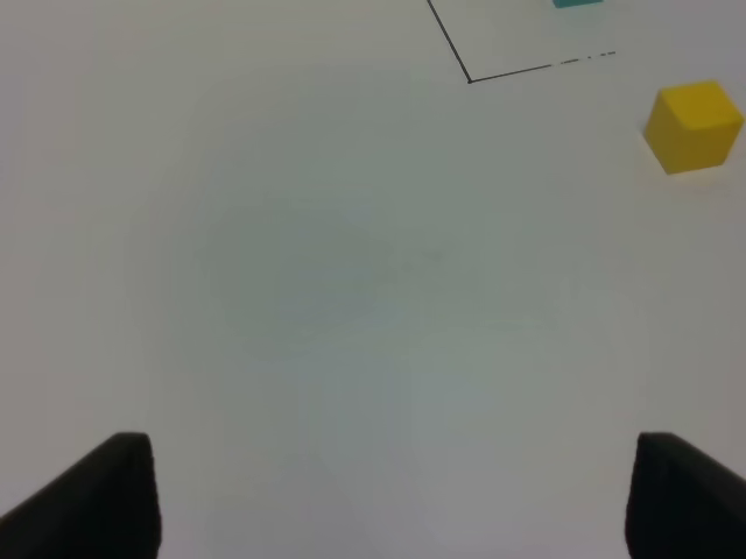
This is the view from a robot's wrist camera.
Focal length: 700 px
Q1. Please report the distance between the fingertips and the yellow cube at (695, 122). (in inches) Digits only.
A1. 15.4

